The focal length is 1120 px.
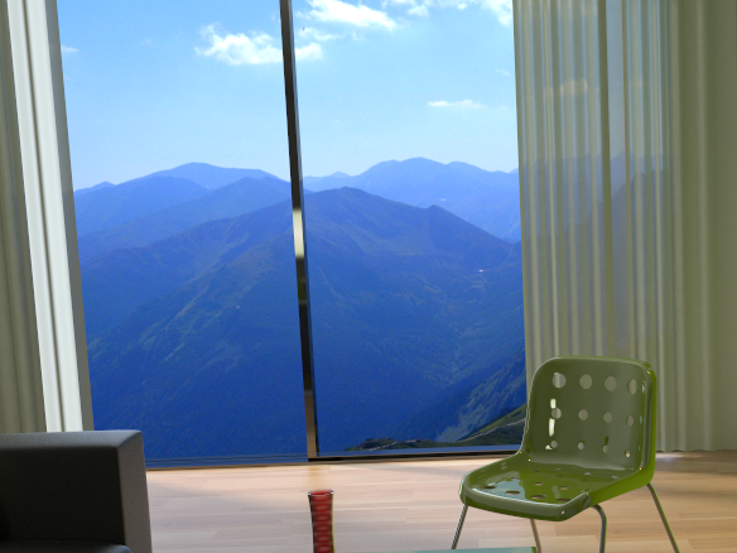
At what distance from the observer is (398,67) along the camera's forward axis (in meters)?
11.6

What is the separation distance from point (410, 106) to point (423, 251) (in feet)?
4.88

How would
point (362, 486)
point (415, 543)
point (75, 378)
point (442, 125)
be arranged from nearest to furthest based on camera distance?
point (415, 543) < point (362, 486) < point (75, 378) < point (442, 125)

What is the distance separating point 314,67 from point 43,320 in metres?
6.57

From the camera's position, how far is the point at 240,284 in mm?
11676

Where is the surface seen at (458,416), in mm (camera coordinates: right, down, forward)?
(954, 1474, 11736)

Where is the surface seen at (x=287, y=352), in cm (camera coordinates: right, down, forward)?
(-85, 80, 1175)

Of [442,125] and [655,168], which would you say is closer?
[655,168]

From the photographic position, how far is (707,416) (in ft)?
17.1

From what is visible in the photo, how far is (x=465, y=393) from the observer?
38.4 ft

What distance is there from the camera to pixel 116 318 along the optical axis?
37.3ft

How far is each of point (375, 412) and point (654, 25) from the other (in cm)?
724

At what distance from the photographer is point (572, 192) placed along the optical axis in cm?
523

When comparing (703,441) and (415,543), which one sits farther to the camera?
(703,441)

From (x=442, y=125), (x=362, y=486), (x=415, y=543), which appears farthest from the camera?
(x=442, y=125)

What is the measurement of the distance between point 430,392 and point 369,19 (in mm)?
3873

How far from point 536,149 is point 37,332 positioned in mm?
2555

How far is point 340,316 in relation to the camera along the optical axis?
38.5 feet

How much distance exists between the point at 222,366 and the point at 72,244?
6.31 metres

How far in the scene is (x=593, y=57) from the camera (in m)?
5.16

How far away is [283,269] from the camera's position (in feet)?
38.4

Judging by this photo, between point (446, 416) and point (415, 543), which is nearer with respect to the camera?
point (415, 543)

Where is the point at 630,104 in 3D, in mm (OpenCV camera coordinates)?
(1223, -803, 5213)
